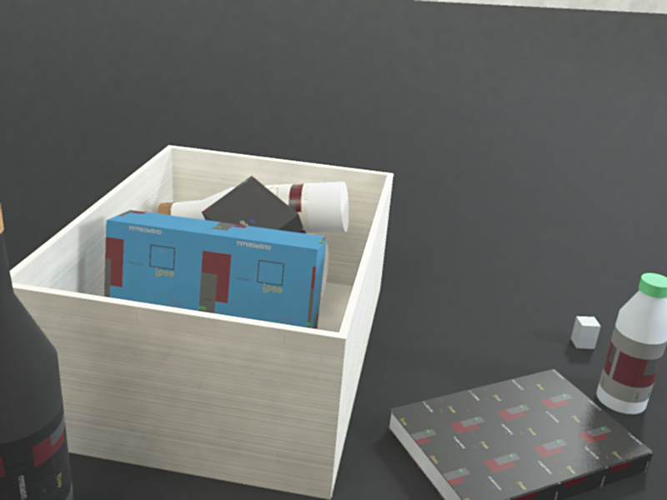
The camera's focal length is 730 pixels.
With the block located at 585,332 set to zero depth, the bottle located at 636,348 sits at -14 cm.
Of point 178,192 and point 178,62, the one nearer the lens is point 178,192.
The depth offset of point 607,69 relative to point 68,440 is 193 cm.
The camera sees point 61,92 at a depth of 180 cm.
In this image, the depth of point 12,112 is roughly 162 cm.
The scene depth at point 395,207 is 128 cm.
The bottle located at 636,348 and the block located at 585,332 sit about 14 cm from each other.
